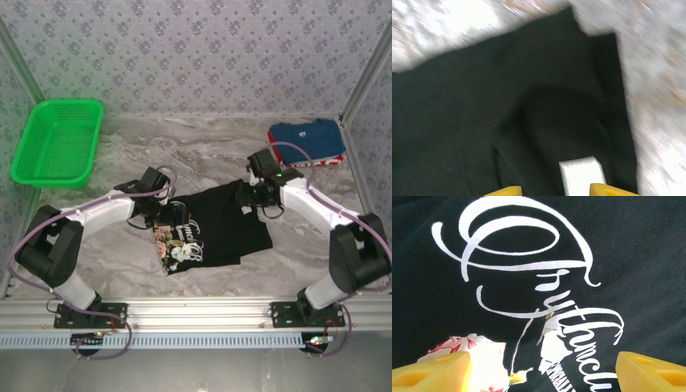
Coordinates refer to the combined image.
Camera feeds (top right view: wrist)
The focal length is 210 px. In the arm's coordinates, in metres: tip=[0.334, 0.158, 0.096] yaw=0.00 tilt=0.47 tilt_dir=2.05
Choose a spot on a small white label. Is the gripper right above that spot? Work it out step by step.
Small white label: pixel (581, 179)
Where the gripper would land: (574, 161)
Error right in the image: about 0.005 m
Error up in the image: about -0.013 m
Image right, in the arm's axes = (cos(yaw), sin(yaw)) = (cos(0.00), sin(0.00)) = (1.000, 0.000)
Image up, in the arm's axes = (-sin(yaw), cos(yaw)) = (0.000, 1.000)
Move = error right * image right + error up * image up = 0.005 * (1.000, 0.000) + (-0.013) * (0.000, 1.000) = (0.005, -0.013) m
Goal = tip + move = (0.334, 0.158) + (0.005, -0.013) = (0.339, 0.145) m
Distance to move = sqrt(0.005^2 + (-0.013)^2) = 0.014 m
Lined up (within 0.02 m)? 0.014 < 0.02, so yes
